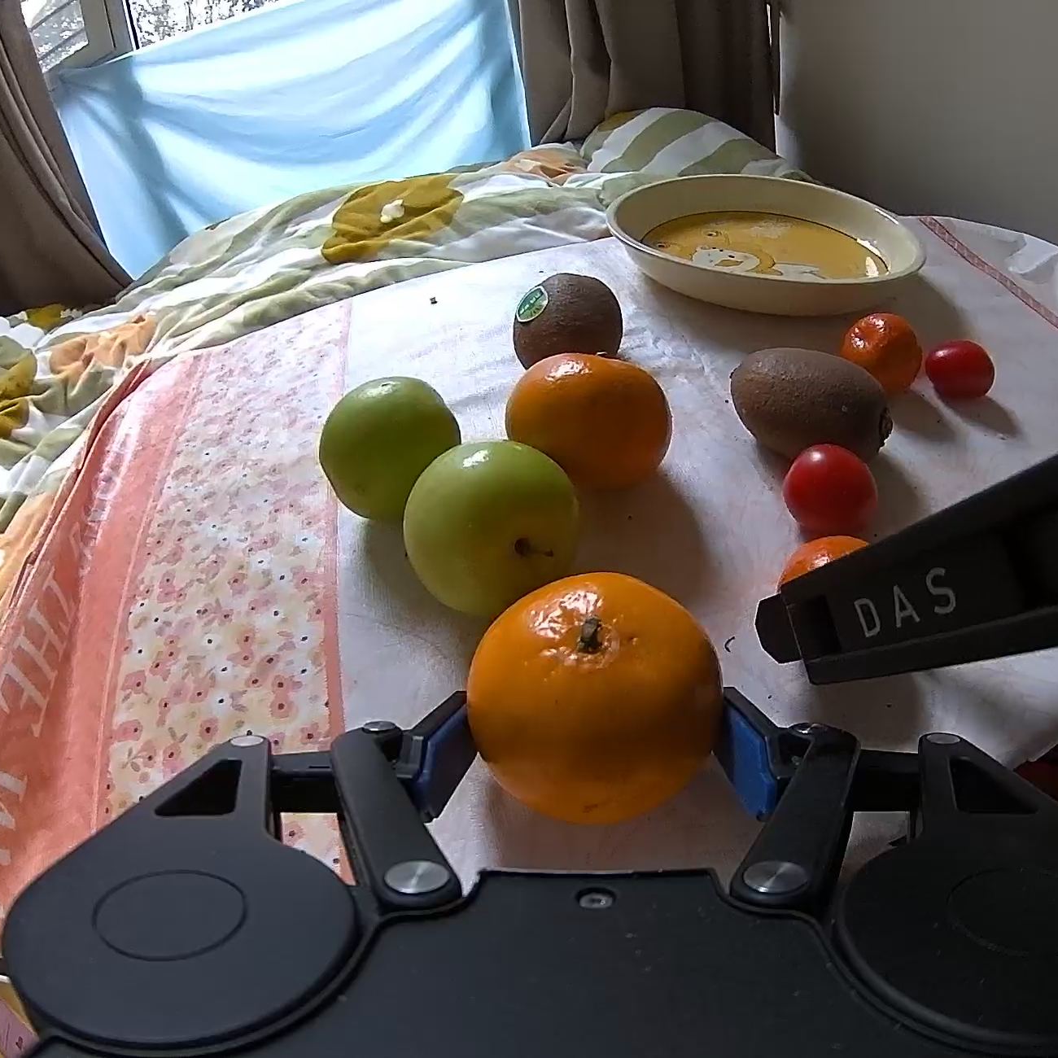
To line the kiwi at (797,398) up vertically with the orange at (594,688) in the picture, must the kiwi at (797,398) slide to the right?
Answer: No
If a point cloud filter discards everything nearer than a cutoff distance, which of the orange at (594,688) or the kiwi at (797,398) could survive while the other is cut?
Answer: The kiwi
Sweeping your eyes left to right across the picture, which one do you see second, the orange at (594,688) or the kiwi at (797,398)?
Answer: The kiwi
